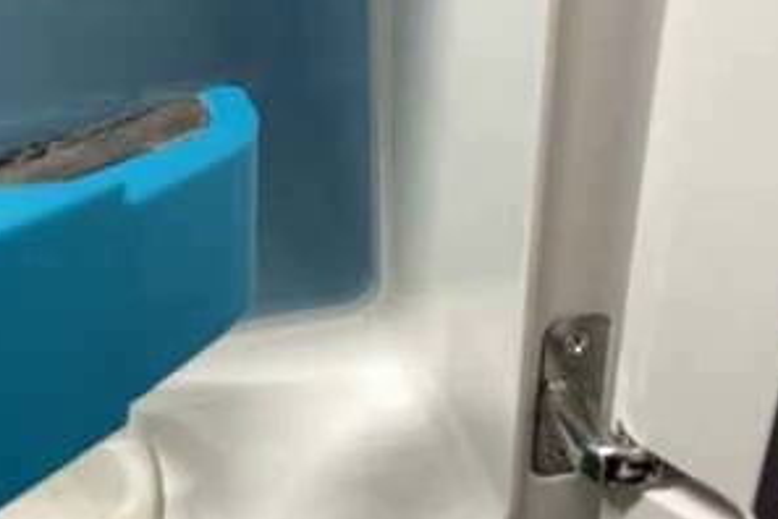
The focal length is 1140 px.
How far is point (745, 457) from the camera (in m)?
0.168
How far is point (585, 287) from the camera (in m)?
0.186
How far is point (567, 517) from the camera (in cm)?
21.7
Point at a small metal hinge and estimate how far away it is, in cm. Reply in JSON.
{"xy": [572, 436], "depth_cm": 19.6}
